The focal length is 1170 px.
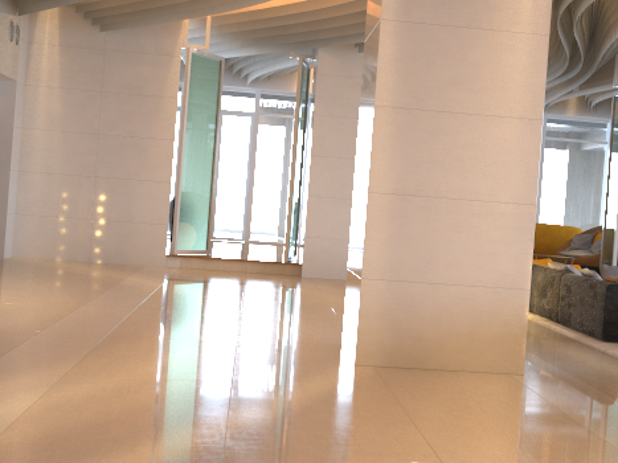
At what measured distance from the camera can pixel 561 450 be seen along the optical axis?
19.1 ft

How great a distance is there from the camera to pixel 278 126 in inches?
1009

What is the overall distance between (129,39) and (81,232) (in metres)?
3.03

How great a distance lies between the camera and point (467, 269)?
27.9 ft

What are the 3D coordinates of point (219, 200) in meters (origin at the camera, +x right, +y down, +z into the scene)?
(-1.93, -0.68, 25.62)

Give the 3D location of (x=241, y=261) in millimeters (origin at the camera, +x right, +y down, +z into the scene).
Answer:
(-1032, 458, 18293)

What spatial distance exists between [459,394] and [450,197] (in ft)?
5.49

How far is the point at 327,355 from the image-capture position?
8.94 metres

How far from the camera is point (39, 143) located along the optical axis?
18.1 meters

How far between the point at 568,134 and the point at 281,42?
9944 millimetres

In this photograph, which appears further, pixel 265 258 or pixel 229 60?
pixel 229 60

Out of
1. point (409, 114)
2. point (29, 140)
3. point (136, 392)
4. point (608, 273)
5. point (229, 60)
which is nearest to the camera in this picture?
point (136, 392)

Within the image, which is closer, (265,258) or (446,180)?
(446,180)

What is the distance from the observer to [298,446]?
553cm

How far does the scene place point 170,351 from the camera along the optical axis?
858cm

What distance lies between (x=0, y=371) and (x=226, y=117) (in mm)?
18690

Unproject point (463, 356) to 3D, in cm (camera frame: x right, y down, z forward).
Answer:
(113, 91, 851)

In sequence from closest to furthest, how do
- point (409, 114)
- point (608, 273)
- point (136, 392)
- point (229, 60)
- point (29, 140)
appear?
1. point (136, 392)
2. point (409, 114)
3. point (608, 273)
4. point (29, 140)
5. point (229, 60)

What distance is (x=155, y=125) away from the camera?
1817 cm

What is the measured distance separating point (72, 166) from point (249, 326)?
830cm

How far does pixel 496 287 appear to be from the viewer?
8505 mm

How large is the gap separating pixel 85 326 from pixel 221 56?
1106 centimetres

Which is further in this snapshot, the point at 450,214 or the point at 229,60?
the point at 229,60
